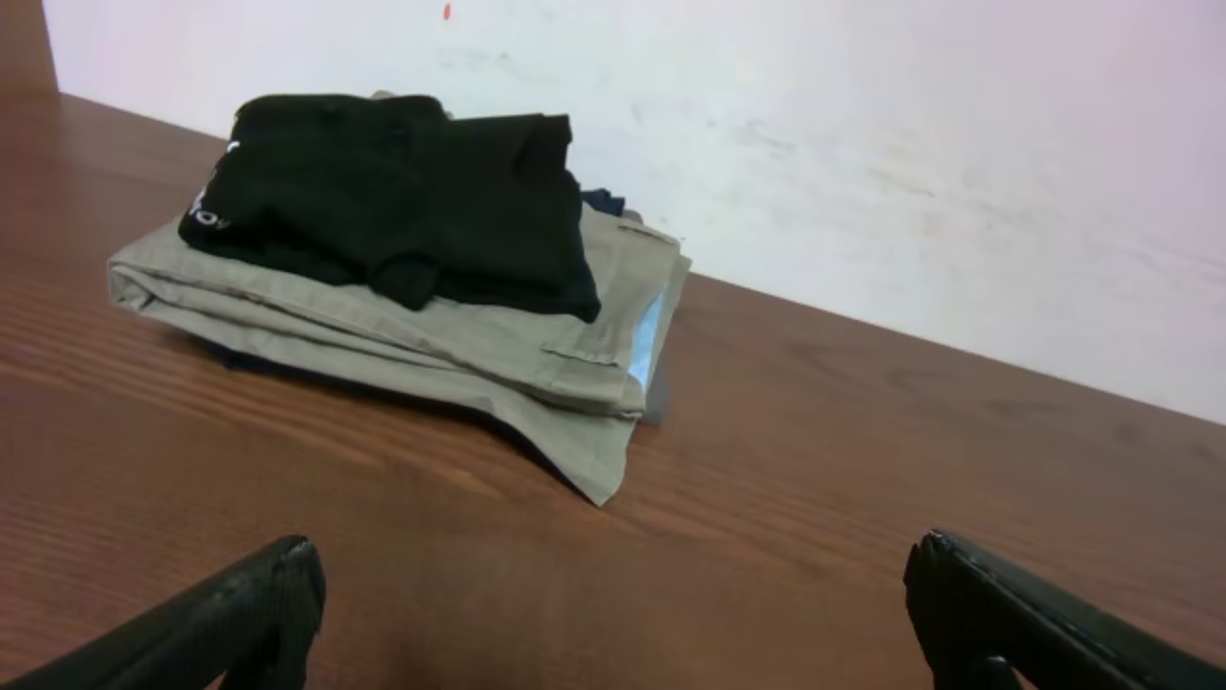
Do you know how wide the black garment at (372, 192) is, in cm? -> That'd be about 20.2 cm.
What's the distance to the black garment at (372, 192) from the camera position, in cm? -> Somewhere near 32.3 cm.
